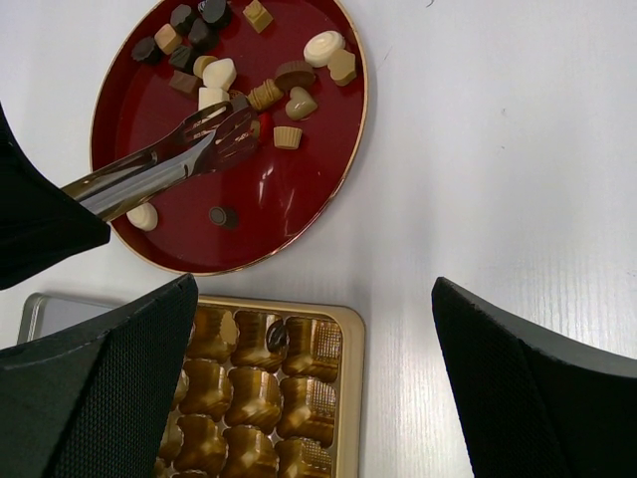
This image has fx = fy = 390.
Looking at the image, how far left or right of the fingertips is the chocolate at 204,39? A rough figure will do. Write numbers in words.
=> left: one hundred fifteen millimetres
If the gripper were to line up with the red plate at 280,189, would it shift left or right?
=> left
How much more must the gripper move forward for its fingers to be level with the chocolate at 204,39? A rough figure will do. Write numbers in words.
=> three hundred twenty millimetres
